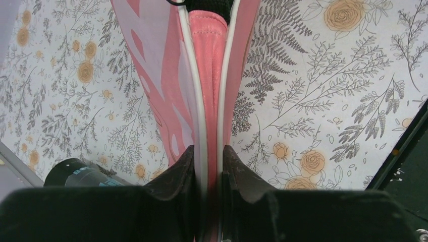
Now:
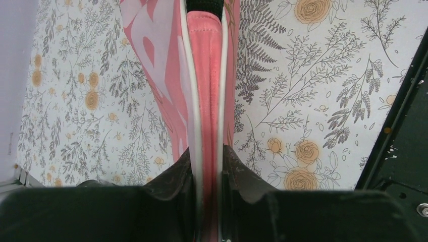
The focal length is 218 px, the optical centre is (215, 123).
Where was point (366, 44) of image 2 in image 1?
[392, 63]
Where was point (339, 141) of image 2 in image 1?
[347, 157]
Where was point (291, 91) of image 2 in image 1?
[307, 98]
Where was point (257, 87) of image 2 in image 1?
[271, 88]
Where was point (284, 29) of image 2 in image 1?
[310, 32]
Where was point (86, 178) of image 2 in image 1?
[68, 155]
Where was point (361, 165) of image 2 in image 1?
[365, 183]
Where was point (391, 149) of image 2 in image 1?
[398, 172]
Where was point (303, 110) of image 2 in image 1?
[315, 119]
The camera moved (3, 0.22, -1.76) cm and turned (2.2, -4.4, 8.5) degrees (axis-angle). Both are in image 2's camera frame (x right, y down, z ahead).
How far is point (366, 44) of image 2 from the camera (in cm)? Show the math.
Match in image 1: (392, 63)
Lens distortion: small
Corrected for the turn = (392, 63) rotated by (-2.2, 4.4, -8.5) degrees = (408, 40)
Parallax in x = 408 − 366 = 42 px
Pixels from centre = 408 − 215 = 193 px
Depth = (focal length × move right − pixels from centre × move ahead) / parallax = (218 × 3 − 193 × (-1.76)) / 42 = (654 − (-339.68)) / 42 = 993.68 / 42 = 23.7 cm
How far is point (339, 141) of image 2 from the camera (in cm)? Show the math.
Match in image 1: (347, 157)
Lens distortion: small
Corrected for the turn = (347, 157) rotated by (-2.2, 4.4, -8.5) degrees = (376, 145)
Parallax in x = 376 − 339 = 37 px
Pixels from centre = 376 − 215 = 161 px
Depth = (focal length × move right − pixels from centre × move ahead) / parallax = (218 × 3 − 161 × (-1.76)) / 37 = (654 − (-283.36)) / 37 = 937.36 / 37 = 25.3 cm
